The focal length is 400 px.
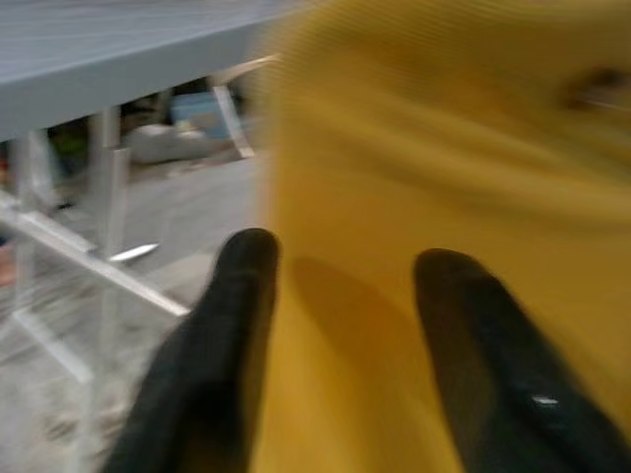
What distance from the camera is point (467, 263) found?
0.272ft

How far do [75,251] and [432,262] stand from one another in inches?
25.73

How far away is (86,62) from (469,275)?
1.382 feet

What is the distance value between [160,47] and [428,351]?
1.469ft

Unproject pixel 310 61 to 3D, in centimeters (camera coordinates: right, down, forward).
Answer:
(-0.2, -3.7, 8.3)

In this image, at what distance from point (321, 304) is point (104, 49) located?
0.42m

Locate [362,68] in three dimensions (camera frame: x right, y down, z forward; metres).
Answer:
(0.009, -0.035, 0.083)

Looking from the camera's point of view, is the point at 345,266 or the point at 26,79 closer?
the point at 345,266

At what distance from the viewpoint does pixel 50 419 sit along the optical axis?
0.84 m

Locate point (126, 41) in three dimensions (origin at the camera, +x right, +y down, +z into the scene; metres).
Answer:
(-0.206, -0.209, 0.426)

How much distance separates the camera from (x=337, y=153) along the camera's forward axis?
0.301ft

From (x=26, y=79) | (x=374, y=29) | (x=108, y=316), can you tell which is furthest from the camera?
(x=108, y=316)

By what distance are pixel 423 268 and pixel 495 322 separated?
0.03 meters

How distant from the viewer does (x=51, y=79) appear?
0.35m

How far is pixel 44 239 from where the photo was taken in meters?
0.57

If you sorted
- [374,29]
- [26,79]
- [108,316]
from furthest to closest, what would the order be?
1. [108,316]
2. [26,79]
3. [374,29]

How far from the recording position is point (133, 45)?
41.3cm

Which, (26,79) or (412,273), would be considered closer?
(412,273)

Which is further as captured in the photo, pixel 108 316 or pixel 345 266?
pixel 108 316

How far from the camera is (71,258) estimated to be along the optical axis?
604 mm

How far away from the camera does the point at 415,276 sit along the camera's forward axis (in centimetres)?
9.0

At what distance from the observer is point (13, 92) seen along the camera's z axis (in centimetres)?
33.4

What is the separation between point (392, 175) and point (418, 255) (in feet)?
0.06
